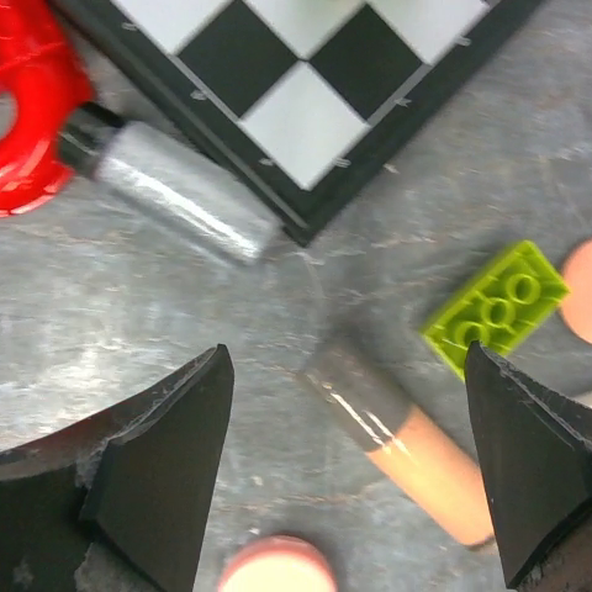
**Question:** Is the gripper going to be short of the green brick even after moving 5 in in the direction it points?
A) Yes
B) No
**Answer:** B

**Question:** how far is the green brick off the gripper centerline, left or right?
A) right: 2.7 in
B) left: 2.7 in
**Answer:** A

